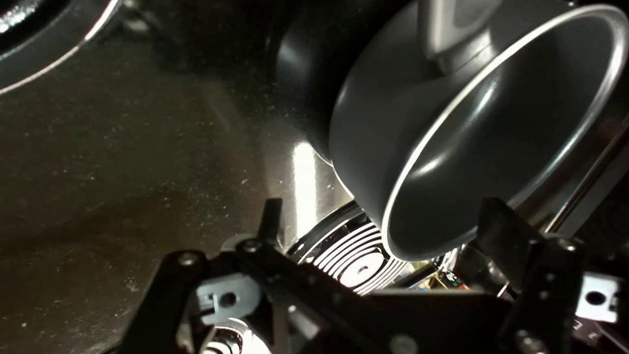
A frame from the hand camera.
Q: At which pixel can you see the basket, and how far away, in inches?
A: I can't find the basket in this picture.
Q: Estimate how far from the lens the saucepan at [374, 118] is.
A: 7.6 in
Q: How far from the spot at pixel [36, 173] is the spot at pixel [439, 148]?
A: 11.1 in
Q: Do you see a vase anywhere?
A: no
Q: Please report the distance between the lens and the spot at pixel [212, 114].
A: 8.1 in
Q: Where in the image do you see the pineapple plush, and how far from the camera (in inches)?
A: I can't answer that: there isn't a pineapple plush in the photo.
